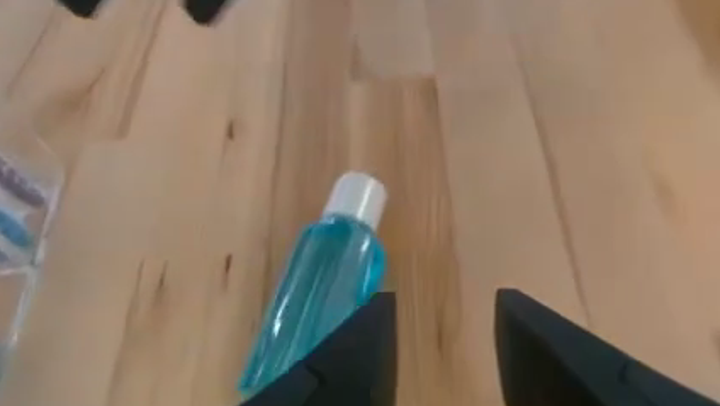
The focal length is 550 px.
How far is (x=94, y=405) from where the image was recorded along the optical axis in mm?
204

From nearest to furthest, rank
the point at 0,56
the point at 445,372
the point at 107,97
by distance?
1. the point at 445,372
2. the point at 107,97
3. the point at 0,56

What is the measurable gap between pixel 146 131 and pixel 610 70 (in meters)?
0.235

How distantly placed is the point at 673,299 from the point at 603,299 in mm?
26

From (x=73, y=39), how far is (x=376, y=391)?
0.334 metres

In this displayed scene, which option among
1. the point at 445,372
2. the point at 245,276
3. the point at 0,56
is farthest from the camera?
the point at 0,56

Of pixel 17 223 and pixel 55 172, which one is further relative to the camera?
pixel 55 172

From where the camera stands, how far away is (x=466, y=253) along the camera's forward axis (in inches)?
8.70

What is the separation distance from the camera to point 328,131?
10.57 inches

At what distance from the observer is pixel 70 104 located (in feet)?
0.987

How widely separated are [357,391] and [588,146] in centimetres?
21.3

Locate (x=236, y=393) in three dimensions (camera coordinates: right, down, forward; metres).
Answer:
(-0.044, 0.068, 0.200)

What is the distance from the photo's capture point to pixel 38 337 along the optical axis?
0.732 feet

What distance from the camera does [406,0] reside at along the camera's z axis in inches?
12.64

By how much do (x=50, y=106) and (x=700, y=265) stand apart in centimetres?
32.1

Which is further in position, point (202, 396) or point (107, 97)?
point (107, 97)

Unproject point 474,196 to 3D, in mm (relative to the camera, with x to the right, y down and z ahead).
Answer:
(50, -3, 237)

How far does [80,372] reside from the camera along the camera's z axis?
0.212 meters

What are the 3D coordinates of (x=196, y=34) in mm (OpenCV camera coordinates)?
(-93, -96, 324)

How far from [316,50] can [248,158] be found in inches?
3.14

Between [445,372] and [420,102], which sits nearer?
[445,372]

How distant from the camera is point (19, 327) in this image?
22.6 cm

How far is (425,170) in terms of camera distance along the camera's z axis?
0.813ft
